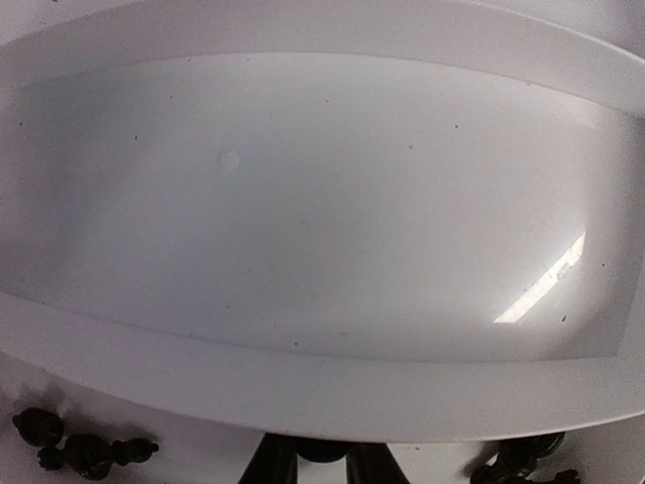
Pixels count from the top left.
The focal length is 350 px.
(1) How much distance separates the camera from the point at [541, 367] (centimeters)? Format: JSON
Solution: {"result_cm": 8.2}
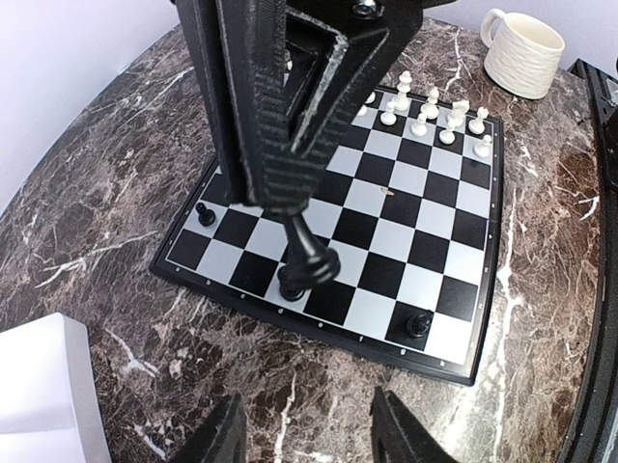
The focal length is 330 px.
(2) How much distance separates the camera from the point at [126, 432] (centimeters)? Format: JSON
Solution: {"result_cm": 21.9}
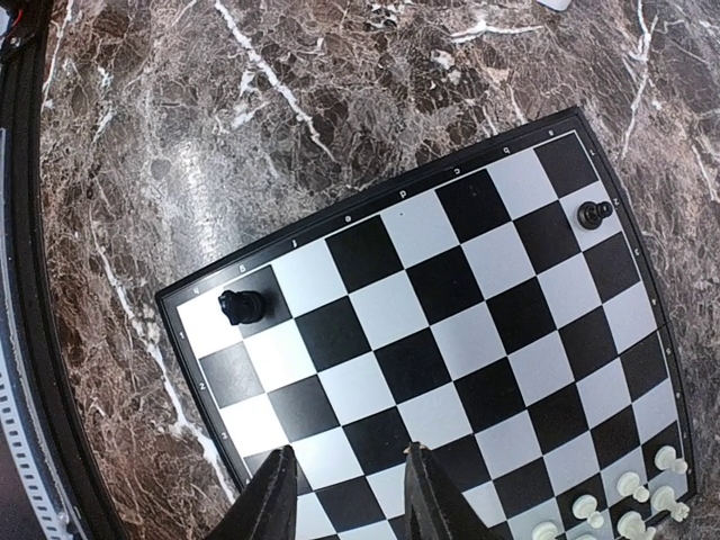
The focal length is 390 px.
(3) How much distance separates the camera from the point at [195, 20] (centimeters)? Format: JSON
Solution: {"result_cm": 24.1}
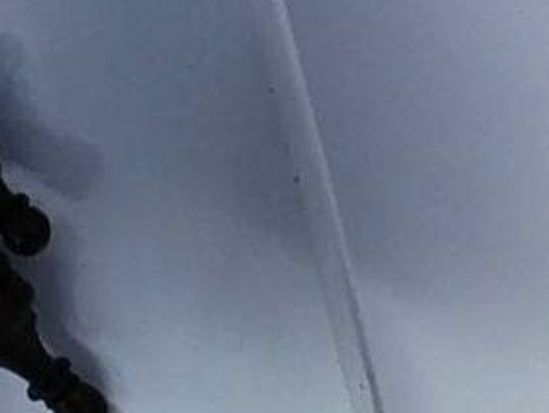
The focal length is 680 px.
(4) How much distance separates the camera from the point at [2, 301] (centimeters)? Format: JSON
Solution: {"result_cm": 11.2}
